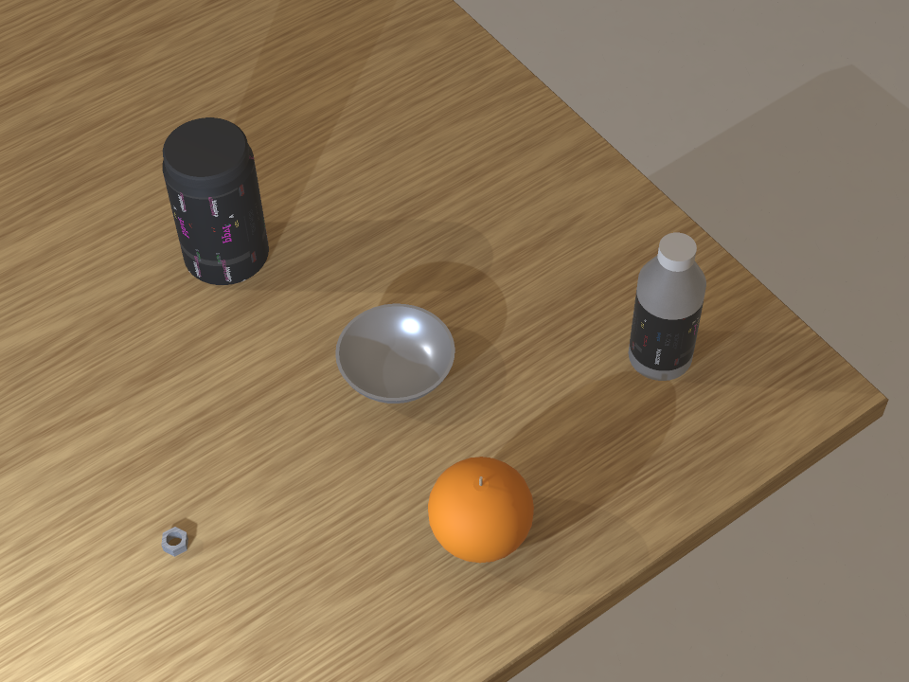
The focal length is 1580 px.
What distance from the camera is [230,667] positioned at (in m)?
1.221

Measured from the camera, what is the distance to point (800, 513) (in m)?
2.025

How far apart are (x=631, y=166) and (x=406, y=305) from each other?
0.935 feet

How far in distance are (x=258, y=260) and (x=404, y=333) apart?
6.05 inches

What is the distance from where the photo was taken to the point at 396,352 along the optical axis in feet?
4.557

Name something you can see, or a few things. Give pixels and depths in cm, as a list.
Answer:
- nut (171, 535): 128.3 cm
- bowl (395, 352): 138.9 cm

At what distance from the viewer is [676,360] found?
1.351m

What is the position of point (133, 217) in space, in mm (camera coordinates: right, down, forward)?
(-301, -116, 1489)

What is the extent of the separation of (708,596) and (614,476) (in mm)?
696

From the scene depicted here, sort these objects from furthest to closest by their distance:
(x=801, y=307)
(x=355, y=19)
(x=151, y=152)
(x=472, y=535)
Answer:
(x=801, y=307) > (x=355, y=19) > (x=151, y=152) > (x=472, y=535)

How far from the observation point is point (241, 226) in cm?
138.0

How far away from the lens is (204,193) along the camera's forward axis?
4.378 feet

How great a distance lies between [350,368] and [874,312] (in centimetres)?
108.4

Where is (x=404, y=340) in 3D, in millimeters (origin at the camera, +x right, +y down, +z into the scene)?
(-44, 0, 1394)

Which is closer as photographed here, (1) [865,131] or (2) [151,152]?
(2) [151,152]

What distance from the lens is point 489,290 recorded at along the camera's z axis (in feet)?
4.703

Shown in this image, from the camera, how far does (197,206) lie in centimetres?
134.5

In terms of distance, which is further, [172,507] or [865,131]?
[865,131]
